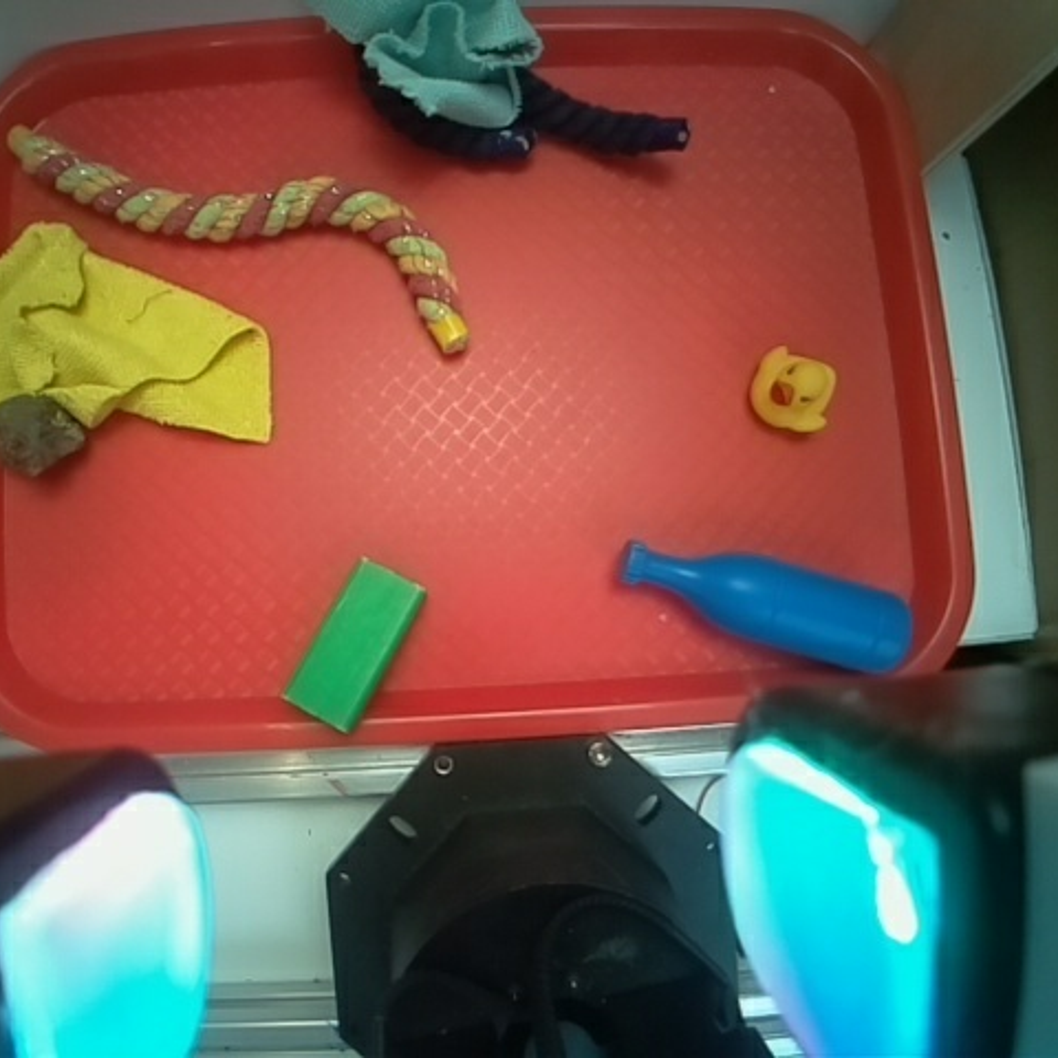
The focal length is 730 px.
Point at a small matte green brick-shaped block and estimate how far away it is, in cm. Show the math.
Pixel: (353, 642)
Endpoints: (316, 716), (395, 571)
Span in the image = sqrt((395 - 316)^2 + (716 - 571)^2) = 165 px
True span: about 6.1 cm
Depth = focal length * true span / span in the image = 730 * 6.1 / 165 = 27.0 cm
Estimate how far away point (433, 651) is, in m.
0.296
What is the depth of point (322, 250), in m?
0.313
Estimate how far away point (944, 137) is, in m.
0.291
